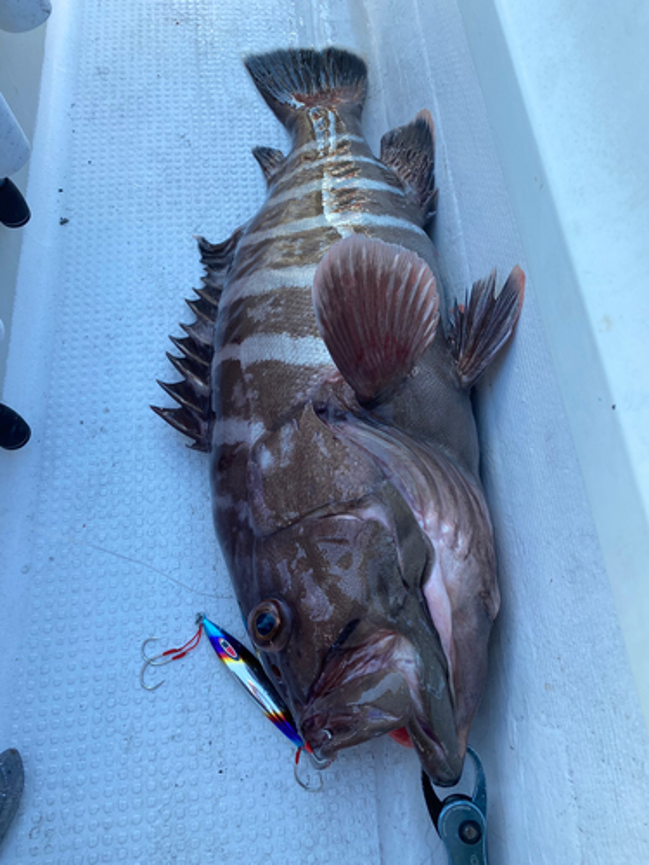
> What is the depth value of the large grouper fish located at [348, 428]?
Roughly 79.8 cm.
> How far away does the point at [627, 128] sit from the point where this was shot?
Roughly 73.8 cm.
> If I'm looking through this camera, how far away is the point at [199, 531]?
Roughly 102.7 cm.
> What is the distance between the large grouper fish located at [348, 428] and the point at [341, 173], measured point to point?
Roughly 39.6 cm.
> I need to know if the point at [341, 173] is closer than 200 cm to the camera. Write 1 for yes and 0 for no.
1
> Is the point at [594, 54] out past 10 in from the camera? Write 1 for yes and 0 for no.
1
